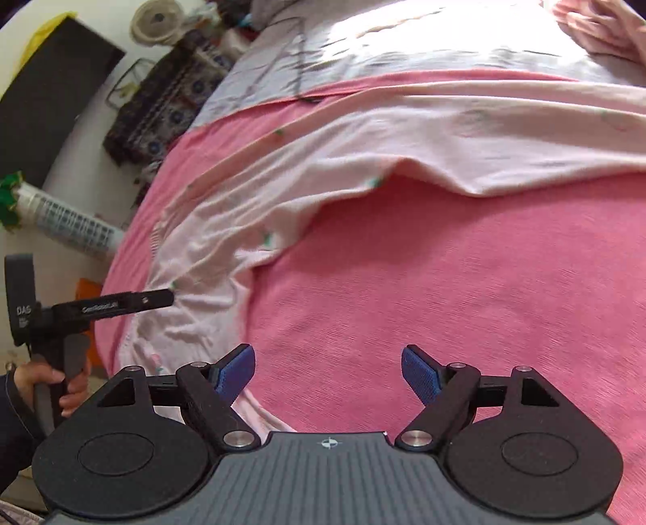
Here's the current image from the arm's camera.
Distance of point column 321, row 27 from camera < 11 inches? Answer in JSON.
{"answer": false}

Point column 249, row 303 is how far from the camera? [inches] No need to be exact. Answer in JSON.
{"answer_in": 12}

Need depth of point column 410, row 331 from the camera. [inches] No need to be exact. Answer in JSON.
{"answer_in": 8}

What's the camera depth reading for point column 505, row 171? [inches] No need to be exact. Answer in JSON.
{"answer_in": 8}

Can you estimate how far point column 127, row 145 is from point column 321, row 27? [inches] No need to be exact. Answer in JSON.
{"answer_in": 44}

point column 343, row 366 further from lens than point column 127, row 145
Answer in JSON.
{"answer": false}

